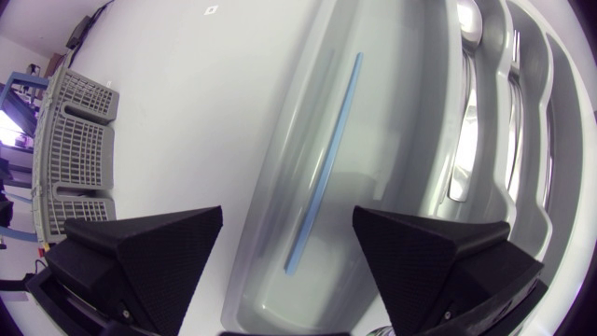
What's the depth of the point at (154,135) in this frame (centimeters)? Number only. 19.8
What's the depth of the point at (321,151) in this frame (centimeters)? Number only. 14.8
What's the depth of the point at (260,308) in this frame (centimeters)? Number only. 13.6
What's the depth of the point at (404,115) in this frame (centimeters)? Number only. 13.7
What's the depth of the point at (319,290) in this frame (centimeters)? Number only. 13.4
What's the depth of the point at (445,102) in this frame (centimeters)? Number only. 8.7
